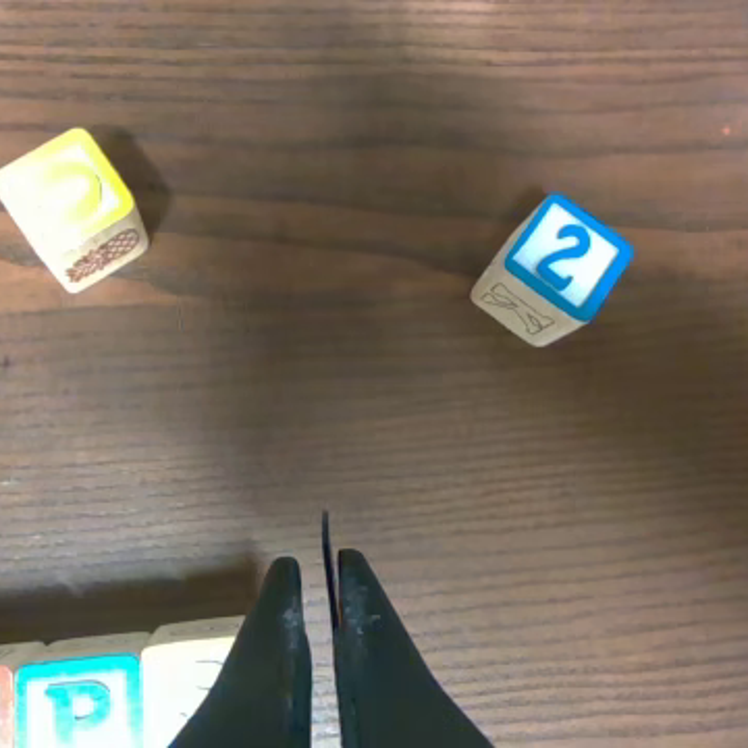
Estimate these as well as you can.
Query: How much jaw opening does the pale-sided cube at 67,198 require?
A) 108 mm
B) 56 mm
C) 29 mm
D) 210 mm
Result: C
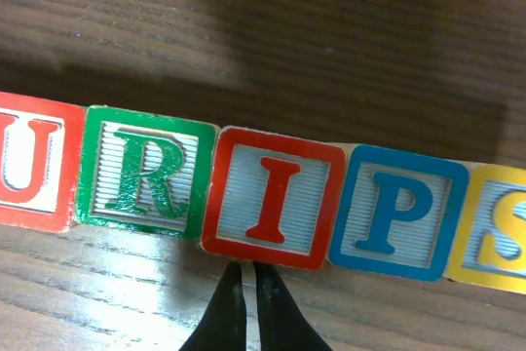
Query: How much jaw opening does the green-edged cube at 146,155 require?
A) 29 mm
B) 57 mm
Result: A
